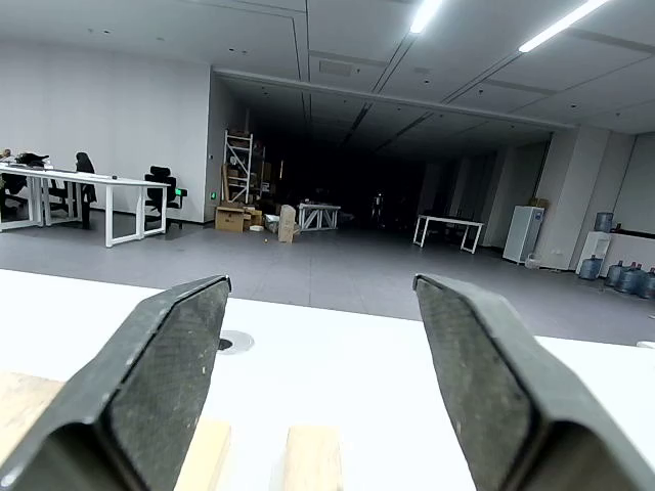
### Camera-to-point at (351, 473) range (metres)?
0.209 m

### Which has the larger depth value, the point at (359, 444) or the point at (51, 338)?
the point at (51, 338)

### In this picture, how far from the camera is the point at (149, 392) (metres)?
0.061 m

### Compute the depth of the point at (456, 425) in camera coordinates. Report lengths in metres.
0.074 m

